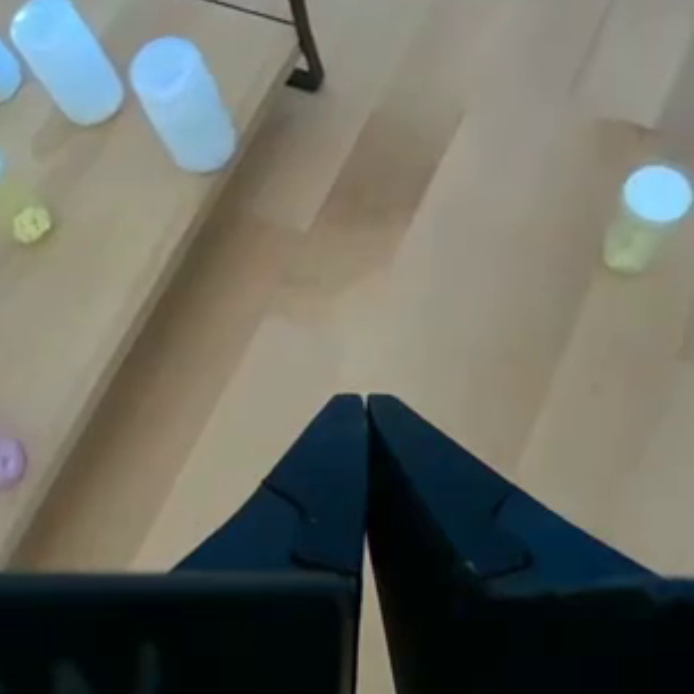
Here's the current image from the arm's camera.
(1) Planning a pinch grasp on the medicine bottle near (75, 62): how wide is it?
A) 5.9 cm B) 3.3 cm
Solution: B
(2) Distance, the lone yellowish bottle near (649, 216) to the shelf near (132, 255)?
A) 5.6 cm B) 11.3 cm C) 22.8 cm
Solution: C
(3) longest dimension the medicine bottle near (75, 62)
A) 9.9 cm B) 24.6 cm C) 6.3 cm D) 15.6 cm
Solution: C
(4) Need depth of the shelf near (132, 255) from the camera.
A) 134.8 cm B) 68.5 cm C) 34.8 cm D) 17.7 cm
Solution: C
